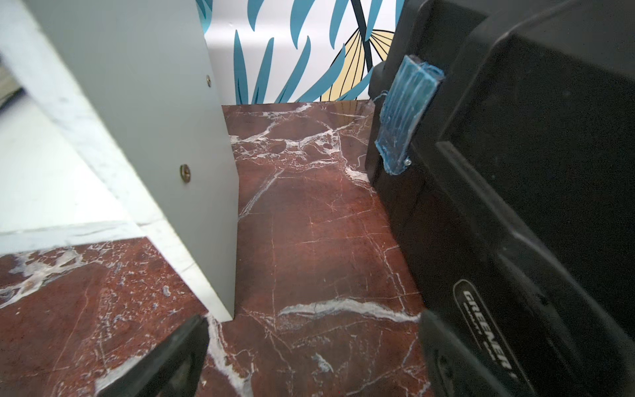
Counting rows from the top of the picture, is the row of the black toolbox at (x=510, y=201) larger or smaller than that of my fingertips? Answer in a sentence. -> The row number is smaller for the black toolbox at (x=510, y=201).
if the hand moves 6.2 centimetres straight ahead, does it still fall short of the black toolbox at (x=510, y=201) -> No
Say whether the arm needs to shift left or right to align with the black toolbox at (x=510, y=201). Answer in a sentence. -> To grasp the black toolbox at (x=510, y=201), the jaws have to slide right.
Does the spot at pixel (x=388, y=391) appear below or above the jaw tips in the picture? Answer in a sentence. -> The spot at pixel (x=388, y=391) appears below the jaw tips in the picture.
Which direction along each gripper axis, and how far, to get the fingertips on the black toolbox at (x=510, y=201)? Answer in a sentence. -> Using the gripper's own axes, the move from the fingertips to the black toolbox at (x=510, y=201) is 8.9 centimetres to the right, 4.1 centimetres up and 2.7 centimetres forward.
